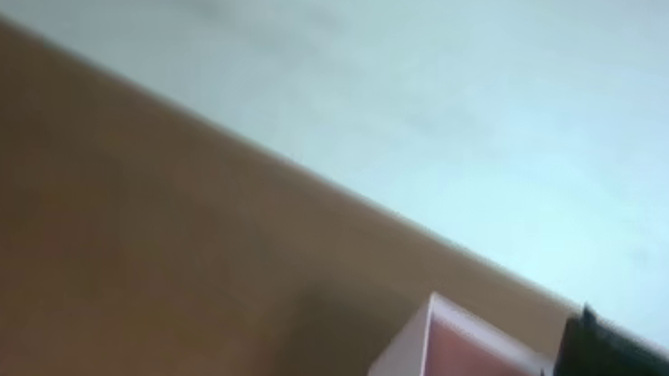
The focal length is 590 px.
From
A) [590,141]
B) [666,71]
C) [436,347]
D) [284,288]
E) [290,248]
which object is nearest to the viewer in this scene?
[436,347]

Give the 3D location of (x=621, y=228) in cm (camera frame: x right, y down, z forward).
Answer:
(32.4, 4.5, 70.5)

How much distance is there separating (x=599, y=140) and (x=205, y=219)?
428 mm

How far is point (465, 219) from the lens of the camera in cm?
71.8

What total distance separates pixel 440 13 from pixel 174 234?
34.7 cm

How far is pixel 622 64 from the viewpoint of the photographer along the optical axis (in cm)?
61.6

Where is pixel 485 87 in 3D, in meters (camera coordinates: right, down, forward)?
(0.160, -0.108, 0.639)

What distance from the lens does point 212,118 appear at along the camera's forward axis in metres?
0.684

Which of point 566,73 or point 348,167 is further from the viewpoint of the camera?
point 348,167

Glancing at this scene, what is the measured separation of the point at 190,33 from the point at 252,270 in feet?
0.945

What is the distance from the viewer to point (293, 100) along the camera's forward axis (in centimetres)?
66.5

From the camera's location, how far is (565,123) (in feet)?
2.138

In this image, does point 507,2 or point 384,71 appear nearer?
point 507,2

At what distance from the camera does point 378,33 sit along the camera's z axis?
2.038 feet

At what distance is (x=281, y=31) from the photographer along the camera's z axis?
24.72 inches

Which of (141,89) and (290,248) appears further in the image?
(141,89)

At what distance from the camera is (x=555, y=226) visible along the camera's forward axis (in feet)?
2.337

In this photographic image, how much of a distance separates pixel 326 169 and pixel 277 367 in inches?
12.02

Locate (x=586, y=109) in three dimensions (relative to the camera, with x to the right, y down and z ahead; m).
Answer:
(0.264, -0.084, 0.642)

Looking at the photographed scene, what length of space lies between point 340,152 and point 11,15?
1.382 ft

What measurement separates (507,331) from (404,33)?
328 mm

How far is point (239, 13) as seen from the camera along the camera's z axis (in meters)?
0.622

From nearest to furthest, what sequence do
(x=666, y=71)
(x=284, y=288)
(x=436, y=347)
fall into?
(x=436, y=347)
(x=284, y=288)
(x=666, y=71)
